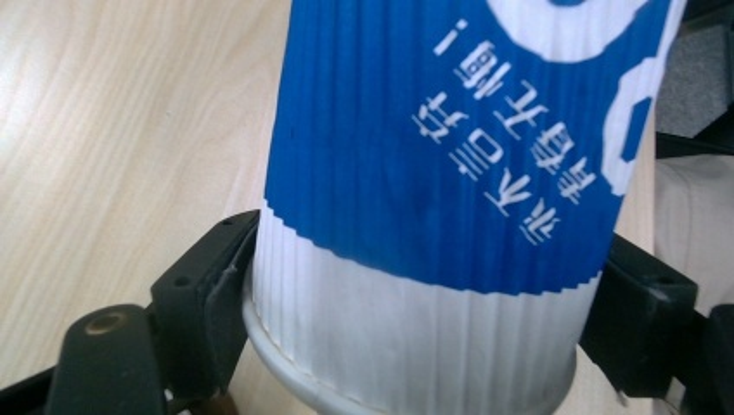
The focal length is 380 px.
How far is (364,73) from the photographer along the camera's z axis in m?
0.046

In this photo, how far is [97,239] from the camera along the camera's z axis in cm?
19.5

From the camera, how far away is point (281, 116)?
0.059m

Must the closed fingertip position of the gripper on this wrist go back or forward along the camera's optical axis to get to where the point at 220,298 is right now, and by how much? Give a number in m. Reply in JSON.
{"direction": "back", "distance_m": 0.048}

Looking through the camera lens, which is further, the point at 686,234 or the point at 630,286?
the point at 686,234

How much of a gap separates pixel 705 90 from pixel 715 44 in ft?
0.559

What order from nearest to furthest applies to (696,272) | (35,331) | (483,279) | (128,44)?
(483,279) < (35,331) < (128,44) < (696,272)

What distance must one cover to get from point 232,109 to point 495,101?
0.664ft

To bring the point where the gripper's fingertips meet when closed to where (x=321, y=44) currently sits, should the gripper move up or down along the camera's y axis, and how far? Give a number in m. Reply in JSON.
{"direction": "up", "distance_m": 0.029}

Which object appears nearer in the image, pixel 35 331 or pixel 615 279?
pixel 615 279

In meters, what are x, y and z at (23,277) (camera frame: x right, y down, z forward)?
(-0.174, 0.035, 0.188)

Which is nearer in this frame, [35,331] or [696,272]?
[35,331]

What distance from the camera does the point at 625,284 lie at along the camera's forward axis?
0.062 metres

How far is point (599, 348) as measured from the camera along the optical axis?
70mm

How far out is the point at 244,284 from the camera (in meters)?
0.074

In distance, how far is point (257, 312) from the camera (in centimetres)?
6.6

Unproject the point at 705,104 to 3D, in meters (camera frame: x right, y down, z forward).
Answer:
(0.929, -0.284, 1.026)

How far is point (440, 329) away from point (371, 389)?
0.014 m

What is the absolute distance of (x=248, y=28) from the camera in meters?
0.232

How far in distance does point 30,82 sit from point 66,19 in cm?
4.5

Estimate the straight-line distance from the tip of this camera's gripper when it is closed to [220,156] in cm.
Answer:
13.7

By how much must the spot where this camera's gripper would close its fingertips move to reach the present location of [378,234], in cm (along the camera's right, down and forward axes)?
(-0.8, -0.4, -6.3)

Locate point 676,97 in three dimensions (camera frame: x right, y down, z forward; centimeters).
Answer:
(84.6, -30.2, 102.2)

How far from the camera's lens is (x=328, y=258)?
0.054m

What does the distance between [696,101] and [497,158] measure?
1.356 m

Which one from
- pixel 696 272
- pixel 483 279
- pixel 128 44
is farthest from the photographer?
pixel 696 272

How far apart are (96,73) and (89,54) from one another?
1.4cm
